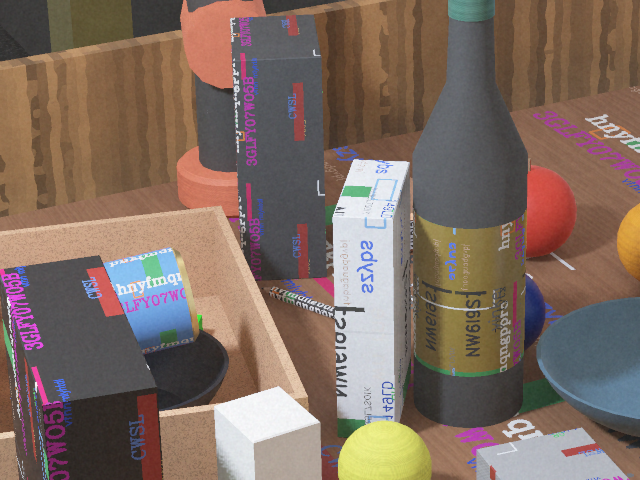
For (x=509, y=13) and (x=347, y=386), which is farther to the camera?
(x=509, y=13)

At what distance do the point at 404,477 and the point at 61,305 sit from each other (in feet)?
0.906

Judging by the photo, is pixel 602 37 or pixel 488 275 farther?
pixel 602 37

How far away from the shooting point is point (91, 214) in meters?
1.720

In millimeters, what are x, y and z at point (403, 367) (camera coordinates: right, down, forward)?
(58, 88, 1408)

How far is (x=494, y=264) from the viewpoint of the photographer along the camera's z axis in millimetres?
1340

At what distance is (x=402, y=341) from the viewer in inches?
54.89

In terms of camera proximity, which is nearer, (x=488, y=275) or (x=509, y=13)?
(x=488, y=275)

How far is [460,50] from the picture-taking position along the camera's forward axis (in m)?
1.300

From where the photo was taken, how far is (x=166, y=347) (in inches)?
53.91

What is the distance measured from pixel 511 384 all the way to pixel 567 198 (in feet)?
0.832

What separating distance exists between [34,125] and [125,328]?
72.4cm

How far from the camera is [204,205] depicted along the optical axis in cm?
170.3

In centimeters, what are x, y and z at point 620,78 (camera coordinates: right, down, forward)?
(29.8, -16.0, 202.2)

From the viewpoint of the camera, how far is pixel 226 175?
169.9 cm

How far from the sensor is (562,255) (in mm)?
1628

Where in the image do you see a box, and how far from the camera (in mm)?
(372, 294), 1332 mm

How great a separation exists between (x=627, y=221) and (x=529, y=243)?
0.267ft
